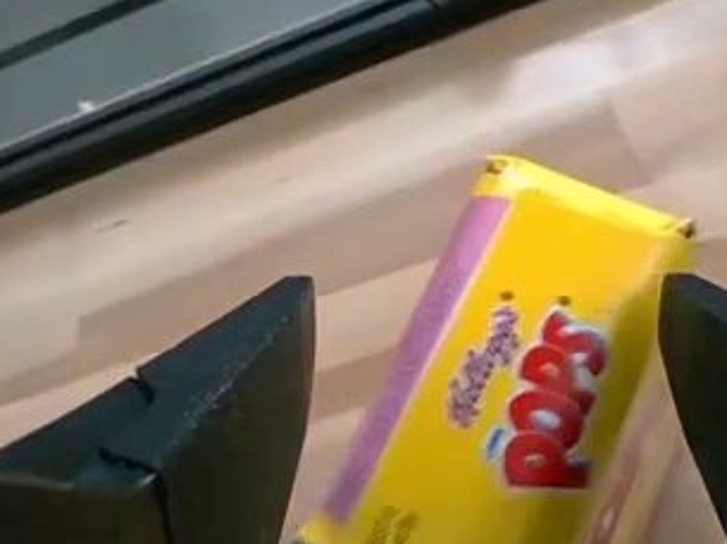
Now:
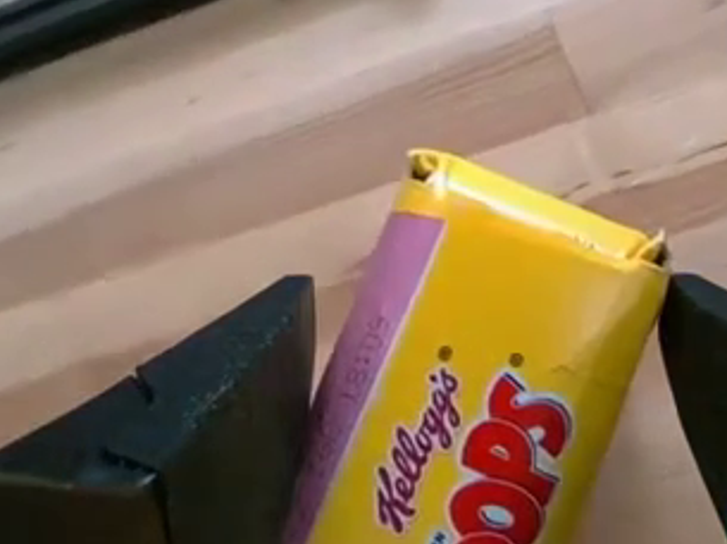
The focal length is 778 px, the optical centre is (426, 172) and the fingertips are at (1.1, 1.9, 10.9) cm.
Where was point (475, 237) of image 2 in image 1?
[536, 211]
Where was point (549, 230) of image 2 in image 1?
[597, 211]
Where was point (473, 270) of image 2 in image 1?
[532, 236]
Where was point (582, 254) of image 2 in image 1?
[623, 226]
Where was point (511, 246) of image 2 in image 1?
[565, 218]
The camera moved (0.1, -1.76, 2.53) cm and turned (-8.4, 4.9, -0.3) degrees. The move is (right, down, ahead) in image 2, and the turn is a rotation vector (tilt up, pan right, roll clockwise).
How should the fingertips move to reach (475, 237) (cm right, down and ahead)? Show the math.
Same point in image 1: (536, 211)
Lens distortion: small
Corrected for the turn = (536, 211) rotated by (8.4, -4.9, 0.3) degrees = (469, 97)
Parallax in y = 97 - 237 = -140 px
Pixels from centre = 97 - 172 = -75 px
Depth = (focal length * move down - pixels from centre * move ahead) / parallax = (778 * (-1.76) - (-75) * 2.53) / (-140) = (-1369.28 - (-189.75)) / (-140) = -1179.53 / (-140) = 8.4 cm
Right of the camera = (x - centre x) * depth / focal length = (475 - 426) * 8.4 / 778 = 0.5 cm
Down from the camera = (y - centre y) * depth / focal length = (237 - 172) * 8.4 / 778 = 0.7 cm
From the fingertips = (right, down, depth) - fingertips = (0.5, 0.7, 8.4) - (1.1, 1.9, 10.9) = (-0.6, -1.2, -2.5) cm
Would the fingertips close on that exact spot? no
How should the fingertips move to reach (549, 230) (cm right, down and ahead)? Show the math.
Same point in image 1: (597, 211)
Lens distortion: small
Corrected for the turn = (597, 211) rotated by (8.4, -4.9, 0.3) degrees = (529, 98)
Parallax in y = 98 - 230 = -132 px
Pixels from centre = 98 - 172 = -74 px
Depth = (focal length * move down - pixels from centre * move ahead) / parallax = (778 * (-1.76) - (-74) * 2.53) / (-132) = (-1369.28 - (-187.22)) / (-132) = -1182.06 / (-132) = 9.0 cm
Right of the camera = (x - centre x) * depth / focal length = (549 - 426) * 9.0 / 778 = 1.4 cm
Down from the camera = (y - centre y) * depth / focal length = (230 - 172) * 9.0 / 778 = 0.7 cm
From the fingertips = (right, down, depth) - fingertips = (1.4, 0.7, 9.0) - (1.1, 1.9, 10.9) = (0.3, -1.2, -1.9) cm
Would the fingertips close on that exact spot? no
